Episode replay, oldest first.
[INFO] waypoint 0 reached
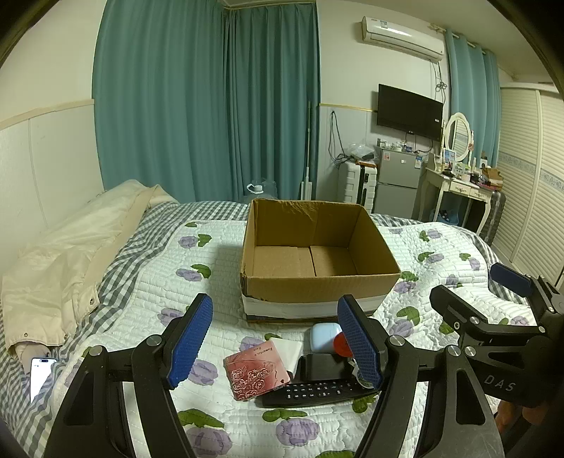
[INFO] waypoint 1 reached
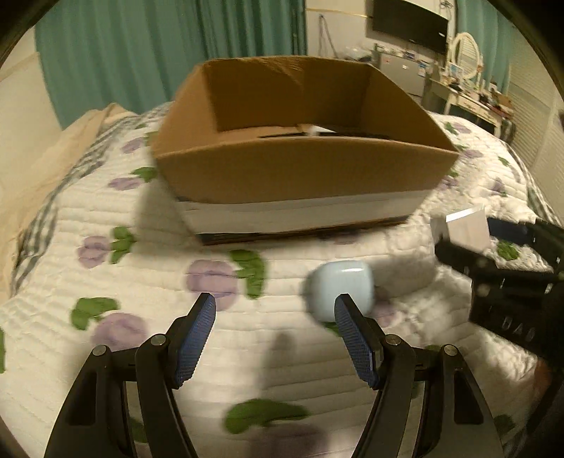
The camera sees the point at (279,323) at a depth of 164 mm.
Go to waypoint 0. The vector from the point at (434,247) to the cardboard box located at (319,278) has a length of 394 mm.
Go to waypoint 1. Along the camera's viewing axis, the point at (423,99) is 1309 mm out.
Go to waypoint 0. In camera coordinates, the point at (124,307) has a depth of 272 mm.
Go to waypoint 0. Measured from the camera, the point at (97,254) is 356 mm away.
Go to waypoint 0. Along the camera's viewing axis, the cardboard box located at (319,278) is 251 mm out.
